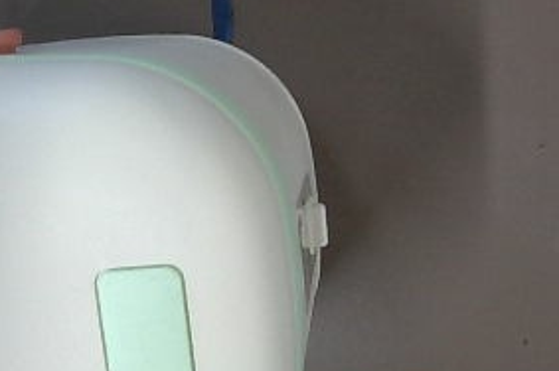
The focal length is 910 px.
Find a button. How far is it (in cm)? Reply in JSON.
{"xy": [141, 300], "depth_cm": 25.3}
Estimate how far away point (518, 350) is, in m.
0.454
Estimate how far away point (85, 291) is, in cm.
25.3
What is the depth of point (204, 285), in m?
0.253
